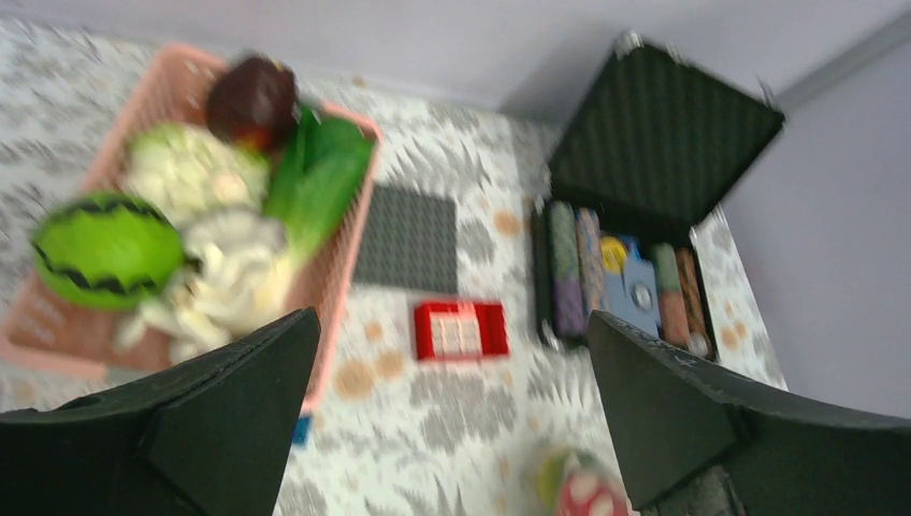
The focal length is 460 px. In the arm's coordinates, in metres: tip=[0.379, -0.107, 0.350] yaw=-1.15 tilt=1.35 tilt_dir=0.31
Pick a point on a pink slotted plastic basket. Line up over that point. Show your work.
Pink slotted plastic basket: at (58, 333)
Going straight down, the gripper lands at: (295, 426)
Offset right in the image ≈ -0.185 m
Offset up in the image ≈ 0.053 m
Image right, in the arm's axes = (cos(yaw), sin(yaw)) = (cos(-1.15), sin(-1.15)) = (0.408, -0.913)
Image up, in the arm's axes = (-sin(yaw), cos(yaw)) = (0.913, 0.408)
Move = offset right × image right + offset up × image up = -0.185 × (0.408, -0.913) + 0.053 × (0.913, 0.408) = (-0.027, 0.191) m
Target = tip + move = (0.379, -0.107) + (-0.027, 0.191) = (0.352, 0.084) m
Distance to move = √((-0.027)² + 0.191²) = 0.193 m
Lined up before moving (within 0.02 m)? 0.193 ≥ 0.02, so no
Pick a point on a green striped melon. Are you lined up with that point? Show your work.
Green striped melon: at (105, 242)
Going straight down, the gripper lands at: (295, 426)
Offset right in the image ≈ -0.147 m
Offset up in the image ≈ 0.085 m
Image right, in the arm's axes = (cos(yaw), sin(yaw)) = (cos(-1.15), sin(-1.15)) = (0.408, -0.913)
Image up, in the arm's axes = (-sin(yaw), cos(yaw)) = (0.913, 0.408)
Move = offset right × image right + offset up × image up = -0.147 × (0.408, -0.913) + 0.085 × (0.913, 0.408) = (0.018, 0.169) m
Target = tip + move = (0.379, -0.107) + (0.018, 0.169) = (0.397, 0.062) m
Distance to move = √(0.018² + 0.169²) = 0.170 m
Lined up (within 0.02 m)? 0.170 ≥ 0.02, so no
